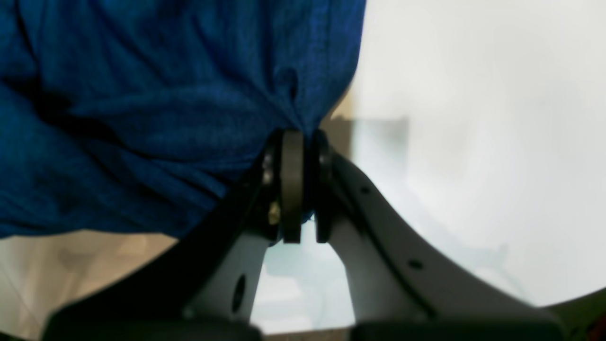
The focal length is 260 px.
Q1. Distance between the point at (521, 56) and the point at (467, 219) please
Use millimetres. Number only.
A1. 94

Q2. Report the depth value at the point at (540, 230). Use millimetres. Number only.
A2. 154

Q3. Need depth of the point at (504, 235) from the camera. Use millimetres. Number only.
A3. 156

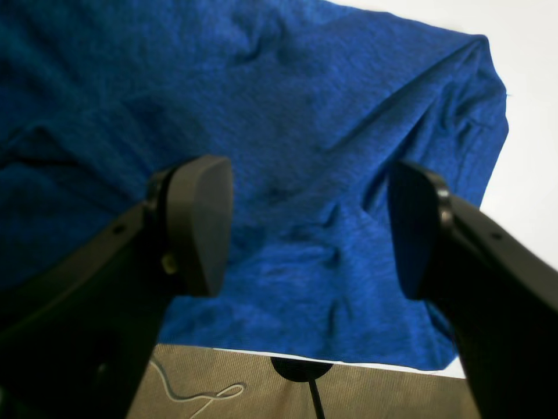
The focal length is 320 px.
Q4. Distance between the point at (456, 228) and the t-shirt seen at (294, 116) please
Use millimetres. Number only.
A4. 115

Q5. Report the depth value at the t-shirt seen at (294, 116). Use millimetres. Number only.
A5. 168

Q6. Need depth of the point at (118, 71) from the camera. Use millimetres. Number only.
A6. 162

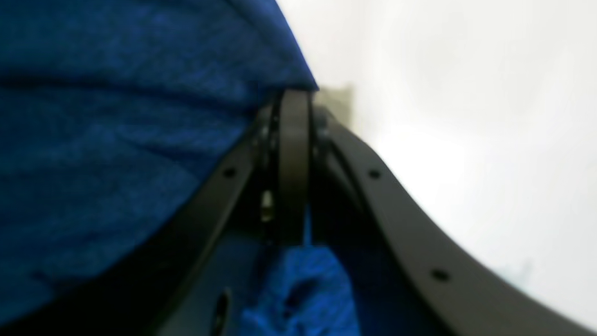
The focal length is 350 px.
Q7. Distance between the table seen at (499, 76) and the point at (579, 17) please
Use millimetres. Number only.
A7. 30

Q8. Report the depth value at the point at (330, 306). Use millimetres. Number only.
A8. 127

Q9. Need depth of the table seen at (499, 76) from the camera. Use millimetres. Number only.
A9. 115

